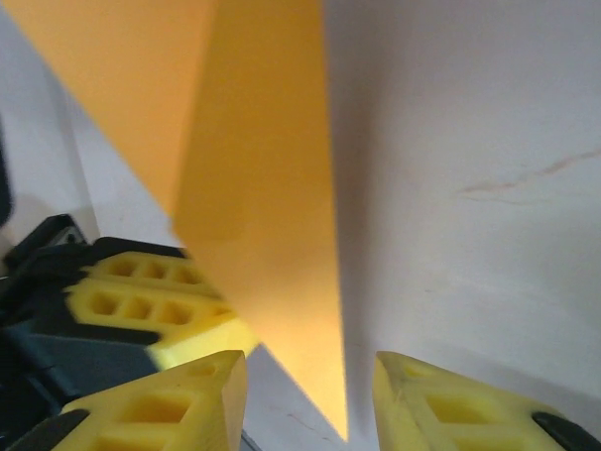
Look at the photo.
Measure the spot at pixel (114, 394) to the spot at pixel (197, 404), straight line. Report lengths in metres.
0.016
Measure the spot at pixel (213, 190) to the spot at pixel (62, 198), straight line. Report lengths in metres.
0.637
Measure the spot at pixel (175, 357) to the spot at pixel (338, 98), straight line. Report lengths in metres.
0.102
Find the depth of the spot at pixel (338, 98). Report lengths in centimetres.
13.9
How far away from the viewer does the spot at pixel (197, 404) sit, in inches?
2.6
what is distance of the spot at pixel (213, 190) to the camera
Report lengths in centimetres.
10.0
